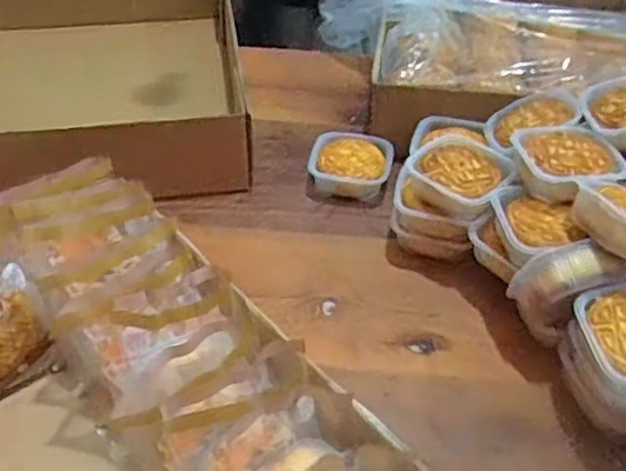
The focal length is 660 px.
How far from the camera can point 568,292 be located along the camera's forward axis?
46.8 cm

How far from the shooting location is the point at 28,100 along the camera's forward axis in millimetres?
751

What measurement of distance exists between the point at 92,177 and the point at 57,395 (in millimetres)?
167

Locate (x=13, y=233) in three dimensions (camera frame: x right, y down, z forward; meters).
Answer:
(-0.212, -0.001, 0.470)

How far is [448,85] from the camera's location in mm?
677

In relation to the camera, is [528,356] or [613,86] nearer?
[528,356]

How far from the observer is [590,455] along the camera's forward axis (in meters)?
0.465

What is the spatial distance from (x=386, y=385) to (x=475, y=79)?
1.114 feet

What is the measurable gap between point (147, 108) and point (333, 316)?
411 mm

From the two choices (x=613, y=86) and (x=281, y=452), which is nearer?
(x=281, y=452)

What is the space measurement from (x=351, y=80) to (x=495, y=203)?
1.360 feet

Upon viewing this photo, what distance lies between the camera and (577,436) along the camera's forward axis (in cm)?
47.8

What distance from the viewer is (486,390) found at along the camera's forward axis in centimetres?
50.6

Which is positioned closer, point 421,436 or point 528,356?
point 421,436

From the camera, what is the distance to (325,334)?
1.787 feet

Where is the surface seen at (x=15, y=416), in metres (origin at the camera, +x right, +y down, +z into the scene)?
(-0.211, 0.128, 0.472)

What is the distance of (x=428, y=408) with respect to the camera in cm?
49.5

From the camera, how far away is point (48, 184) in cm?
51.0

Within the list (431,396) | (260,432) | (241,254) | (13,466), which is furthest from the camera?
(241,254)

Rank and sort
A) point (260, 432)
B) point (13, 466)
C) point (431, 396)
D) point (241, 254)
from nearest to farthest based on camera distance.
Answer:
1. point (260, 432)
2. point (13, 466)
3. point (431, 396)
4. point (241, 254)

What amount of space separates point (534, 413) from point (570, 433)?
0.089 ft

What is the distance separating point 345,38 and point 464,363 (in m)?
0.531

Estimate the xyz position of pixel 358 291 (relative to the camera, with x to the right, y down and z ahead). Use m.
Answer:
(0.040, 0.049, 0.582)
